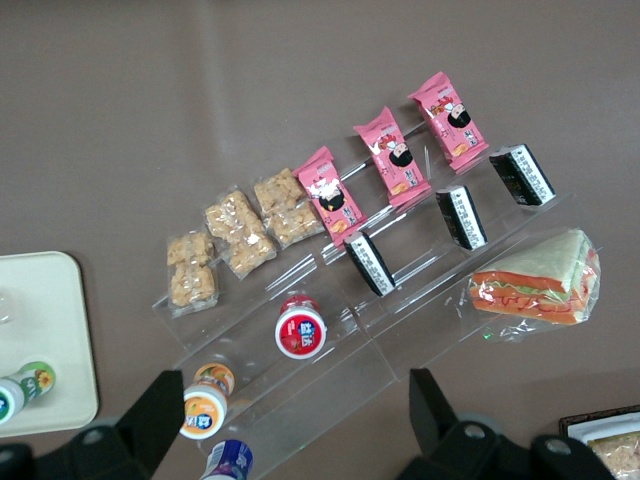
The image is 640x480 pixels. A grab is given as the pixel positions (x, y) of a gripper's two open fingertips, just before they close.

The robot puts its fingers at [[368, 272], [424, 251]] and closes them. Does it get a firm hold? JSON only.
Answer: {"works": false, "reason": "finger_hits_object"}

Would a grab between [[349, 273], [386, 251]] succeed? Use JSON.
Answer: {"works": true}

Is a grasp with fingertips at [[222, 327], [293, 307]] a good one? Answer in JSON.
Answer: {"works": false, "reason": "finger_hits_object"}

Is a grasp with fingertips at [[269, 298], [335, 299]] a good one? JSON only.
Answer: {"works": false, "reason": "slips"}

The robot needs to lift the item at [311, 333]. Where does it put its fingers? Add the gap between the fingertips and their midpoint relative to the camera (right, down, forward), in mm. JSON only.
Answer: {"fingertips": [[268, 325], [333, 327]], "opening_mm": 74, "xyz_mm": [-26, 99, 443]}

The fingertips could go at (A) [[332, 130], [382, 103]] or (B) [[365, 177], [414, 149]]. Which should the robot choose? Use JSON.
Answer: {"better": "B", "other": "slips"}

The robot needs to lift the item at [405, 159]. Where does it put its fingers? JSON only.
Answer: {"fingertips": [[366, 174], [413, 152]]}

